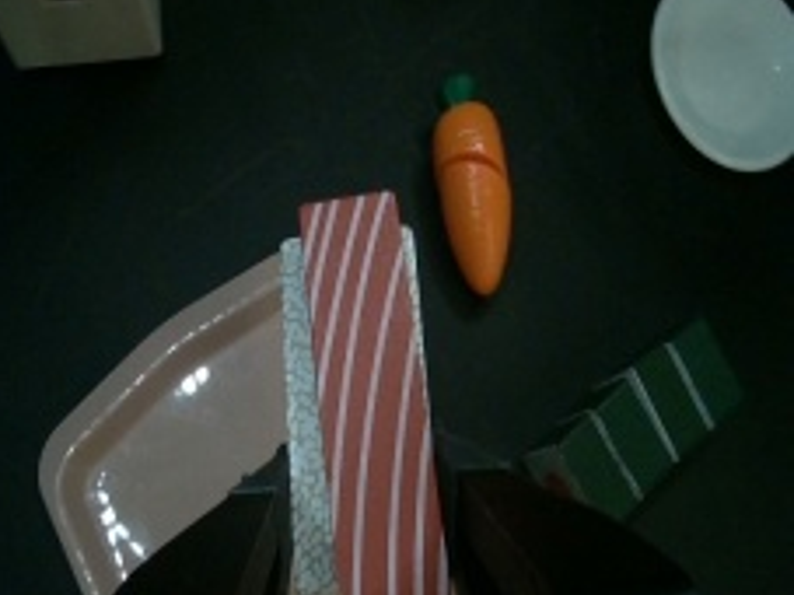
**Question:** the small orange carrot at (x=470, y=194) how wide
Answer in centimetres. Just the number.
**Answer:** 3.7

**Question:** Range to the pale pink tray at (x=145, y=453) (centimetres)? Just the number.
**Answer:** 27.2

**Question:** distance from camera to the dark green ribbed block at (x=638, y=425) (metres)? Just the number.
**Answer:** 0.254

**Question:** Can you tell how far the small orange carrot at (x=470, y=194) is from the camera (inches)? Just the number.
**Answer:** 10.9

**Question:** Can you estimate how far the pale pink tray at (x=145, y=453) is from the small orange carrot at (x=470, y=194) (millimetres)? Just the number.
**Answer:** 189

